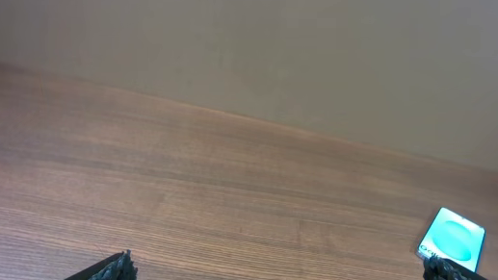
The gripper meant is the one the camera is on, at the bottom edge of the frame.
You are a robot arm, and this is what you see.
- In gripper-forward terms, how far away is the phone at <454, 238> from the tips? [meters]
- 0.273 m
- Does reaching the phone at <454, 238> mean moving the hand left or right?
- right
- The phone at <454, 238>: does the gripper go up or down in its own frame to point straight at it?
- down
